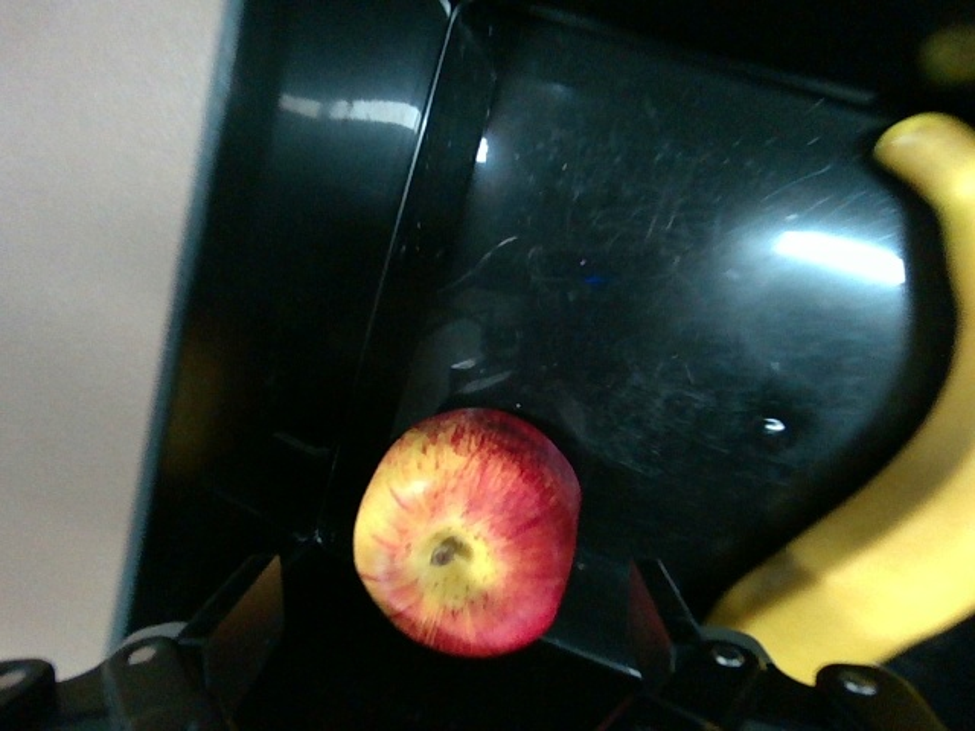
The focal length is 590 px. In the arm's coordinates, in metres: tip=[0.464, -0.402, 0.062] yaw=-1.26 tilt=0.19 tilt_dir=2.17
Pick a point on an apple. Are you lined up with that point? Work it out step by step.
Apple: pixel (468, 510)
Going straight down, the gripper lands at: (456, 593)
Offset right in the picture ~ 0.004 m
Offset up in the picture ~ 0.024 m
Picture right, in the arm's axes = (cos(yaw), sin(yaw)) = (cos(-1.26), sin(-1.26)) = (0.306, -0.952)
Picture up, in the arm's axes = (-sin(yaw), cos(yaw)) = (0.952, 0.306)
Move = offset right * picture right + offset up * picture up = 0.004 * (0.306, -0.952) + 0.024 * (0.952, 0.306) = (0.024, 0.004) m
Goal = tip + move = (0.464, -0.402) + (0.024, 0.004) = (0.488, -0.398) m
Distance to move = sqrt(0.024**2 + 0.004**2) = 0.024 m
Lined up (within 0.02 m)? 0.024 >= 0.02, so no
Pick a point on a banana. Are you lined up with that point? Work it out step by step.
Banana: pixel (878, 577)
Going straight down, the gripper lands at: (456, 593)
Offset right in the picture ~ 0.117 m
Offset up in the picture ~ 0.001 m
Picture right, in the arm's axes = (cos(yaw), sin(yaw)) = (cos(-1.26), sin(-1.26)) = (0.306, -0.952)
Picture up, in the arm's axes = (-sin(yaw), cos(yaw)) = (0.952, 0.306)
Move = offset right * picture right + offset up * picture up = 0.117 * (0.306, -0.952) + 0.001 * (0.952, 0.306) = (0.037, -0.111) m
Goal = tip + move = (0.464, -0.402) + (0.037, -0.111) = (0.501, -0.513) m
Distance to move = sqrt(0.037**2 + (-0.111)**2) = 0.117 m
Lined up (within 0.02 m)? 0.117 >= 0.02, so no
